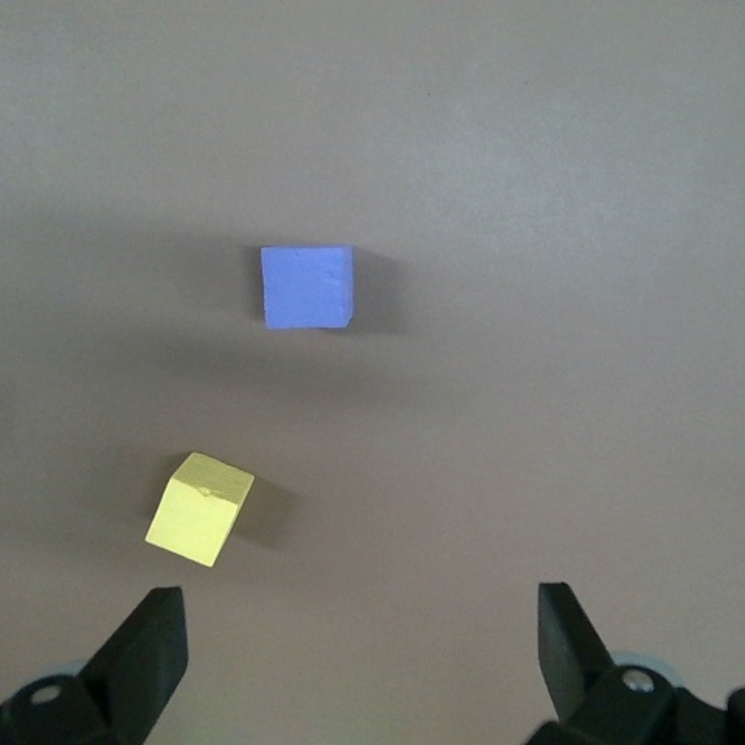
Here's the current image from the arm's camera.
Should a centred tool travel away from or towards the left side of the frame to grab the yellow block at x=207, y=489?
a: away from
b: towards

b

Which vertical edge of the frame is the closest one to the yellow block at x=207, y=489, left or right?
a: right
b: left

b

